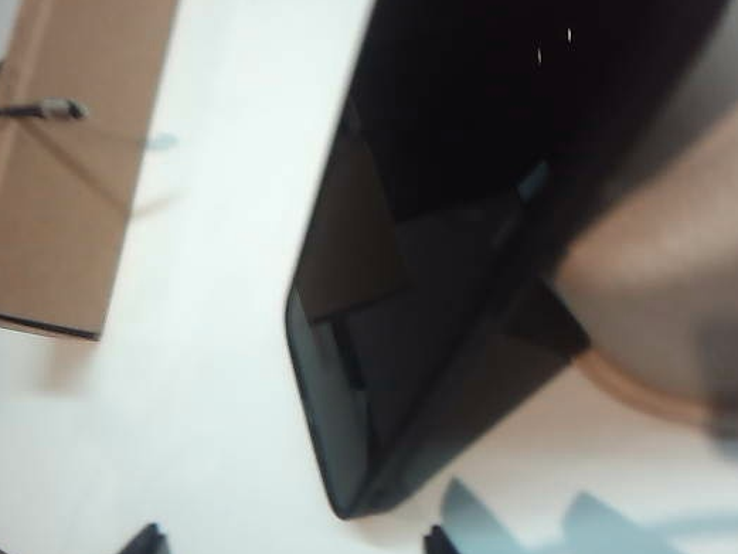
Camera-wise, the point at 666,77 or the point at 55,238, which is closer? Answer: the point at 666,77
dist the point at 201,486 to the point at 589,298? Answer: ~0.190 m
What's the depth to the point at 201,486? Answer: ~0.250 m
